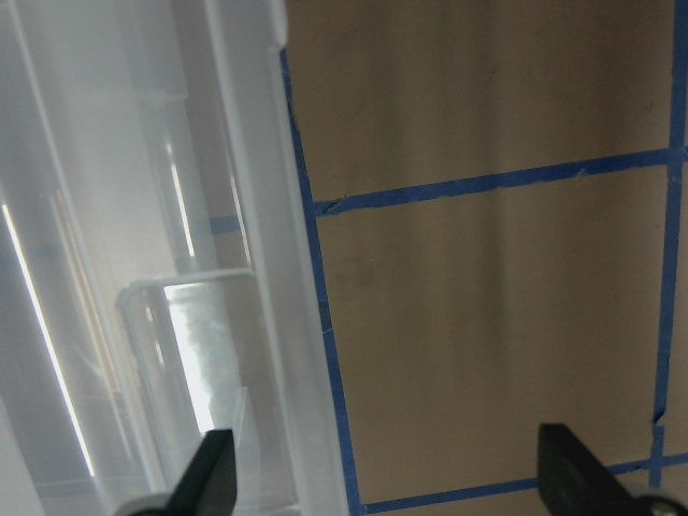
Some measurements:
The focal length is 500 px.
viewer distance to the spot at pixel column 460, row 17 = 287 mm
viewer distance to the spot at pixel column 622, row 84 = 303 mm
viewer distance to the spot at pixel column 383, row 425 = 368 mm
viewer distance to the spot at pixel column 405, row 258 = 330 mm
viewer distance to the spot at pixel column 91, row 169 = 299 mm
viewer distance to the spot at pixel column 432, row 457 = 379 mm
